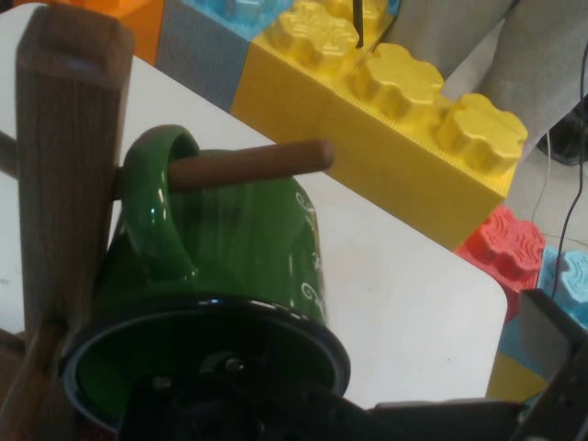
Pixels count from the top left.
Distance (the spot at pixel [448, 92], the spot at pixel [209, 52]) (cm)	47.5
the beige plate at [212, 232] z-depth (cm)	Not found
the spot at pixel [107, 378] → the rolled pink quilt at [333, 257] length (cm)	Rolled pink quilt not visible
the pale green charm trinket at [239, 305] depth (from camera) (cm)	Not visible
